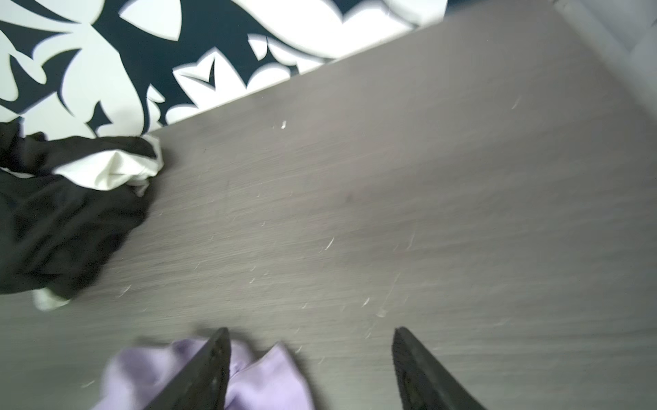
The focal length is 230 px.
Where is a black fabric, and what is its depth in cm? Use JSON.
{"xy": [65, 224], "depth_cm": 33.2}
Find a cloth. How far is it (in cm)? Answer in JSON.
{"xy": [268, 385], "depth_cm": 22.8}
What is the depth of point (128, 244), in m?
0.40
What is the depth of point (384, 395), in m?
0.20
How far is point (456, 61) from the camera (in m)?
0.32
